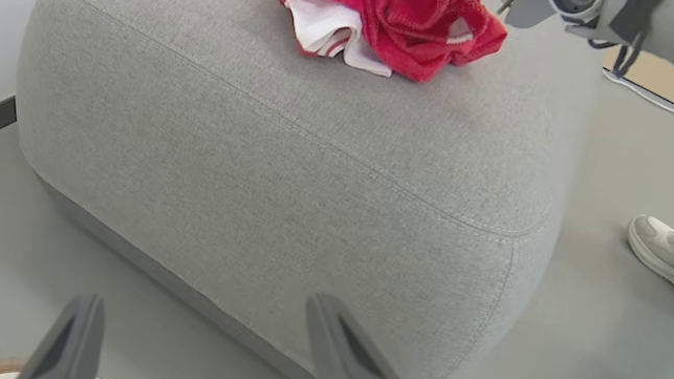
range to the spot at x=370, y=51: 46.1 cm.
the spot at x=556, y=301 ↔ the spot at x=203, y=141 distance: 75.9 cm.
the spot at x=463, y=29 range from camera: 47.6 cm.
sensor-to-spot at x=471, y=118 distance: 47.2 cm.
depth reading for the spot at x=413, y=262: 42.1 cm.
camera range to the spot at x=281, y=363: 56.3 cm.
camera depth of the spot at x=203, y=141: 44.7 cm.
